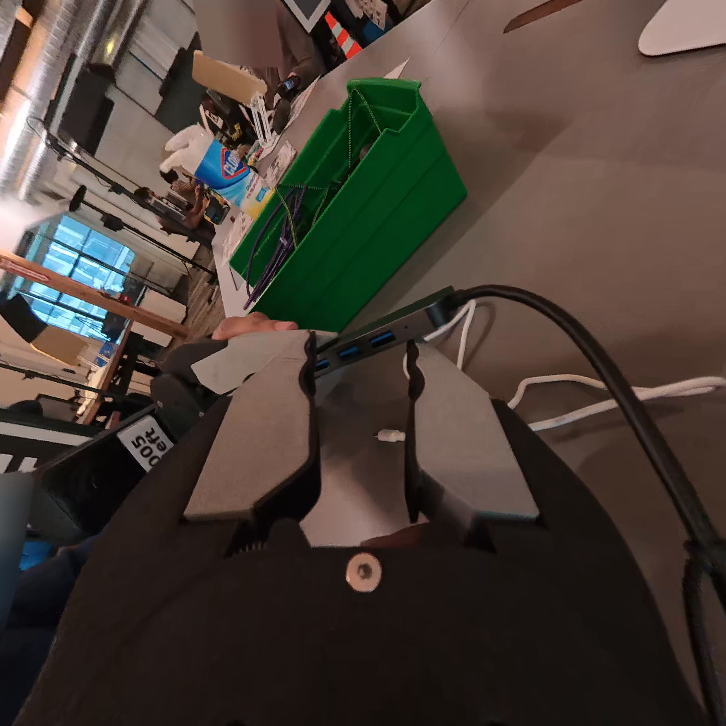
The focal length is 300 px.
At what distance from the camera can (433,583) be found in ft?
0.159

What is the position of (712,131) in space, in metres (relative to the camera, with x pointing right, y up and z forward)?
(0.196, 0.130, 0.171)

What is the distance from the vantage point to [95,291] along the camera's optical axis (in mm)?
4121

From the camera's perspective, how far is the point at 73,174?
182.44 inches

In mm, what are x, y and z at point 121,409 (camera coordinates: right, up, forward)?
(-1548, -299, 1950)

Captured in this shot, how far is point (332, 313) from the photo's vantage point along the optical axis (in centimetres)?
32.9

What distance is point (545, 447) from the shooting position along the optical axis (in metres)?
0.077

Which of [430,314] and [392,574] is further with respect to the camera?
[430,314]

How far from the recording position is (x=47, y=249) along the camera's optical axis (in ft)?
15.425

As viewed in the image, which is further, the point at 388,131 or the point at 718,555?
the point at 388,131

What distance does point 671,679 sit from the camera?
0.139ft

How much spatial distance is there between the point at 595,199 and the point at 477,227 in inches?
3.40

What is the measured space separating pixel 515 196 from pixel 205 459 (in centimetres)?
29.3

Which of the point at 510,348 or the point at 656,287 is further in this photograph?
the point at 510,348

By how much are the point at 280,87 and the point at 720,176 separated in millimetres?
1777

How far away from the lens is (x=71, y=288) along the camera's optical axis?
3925 mm

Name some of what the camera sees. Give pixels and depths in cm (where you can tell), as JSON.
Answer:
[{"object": "green bin", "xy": [393, 203], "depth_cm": 26.9}, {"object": "black cable", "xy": [590, 346]}]

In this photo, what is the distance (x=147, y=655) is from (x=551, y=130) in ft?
1.201
